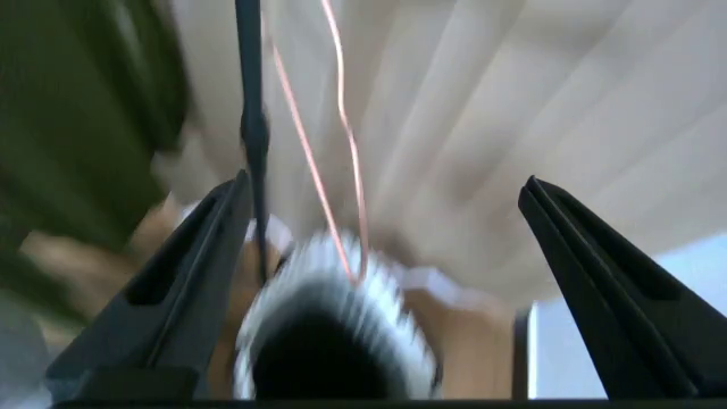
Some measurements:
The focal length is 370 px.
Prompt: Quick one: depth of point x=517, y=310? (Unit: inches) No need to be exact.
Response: About 48 in

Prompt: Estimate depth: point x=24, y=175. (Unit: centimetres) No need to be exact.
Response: About 43 cm

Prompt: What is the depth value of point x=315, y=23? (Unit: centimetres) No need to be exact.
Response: About 55 cm

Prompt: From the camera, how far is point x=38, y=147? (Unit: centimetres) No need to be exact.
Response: About 43 cm

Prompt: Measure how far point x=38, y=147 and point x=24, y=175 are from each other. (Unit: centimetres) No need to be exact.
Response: About 4 cm

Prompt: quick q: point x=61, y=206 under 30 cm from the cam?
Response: Nope

